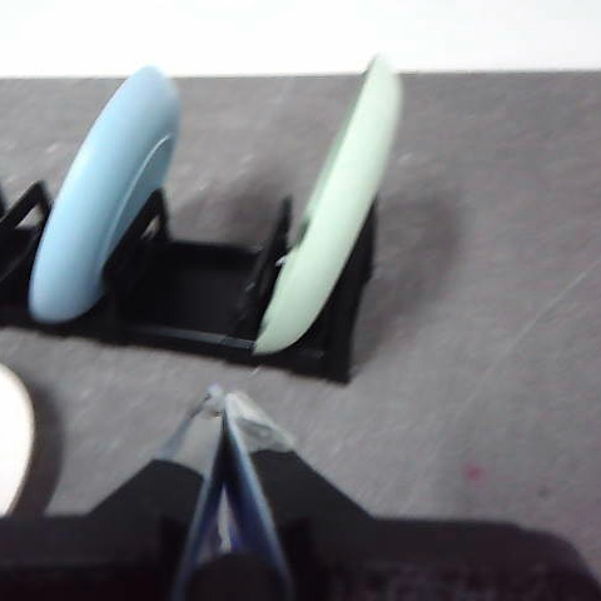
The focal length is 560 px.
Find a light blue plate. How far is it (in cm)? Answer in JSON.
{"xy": [122, 162], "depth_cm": 33.9}
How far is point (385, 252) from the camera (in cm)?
48.1
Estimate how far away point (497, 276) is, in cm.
44.1
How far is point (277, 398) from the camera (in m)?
0.393
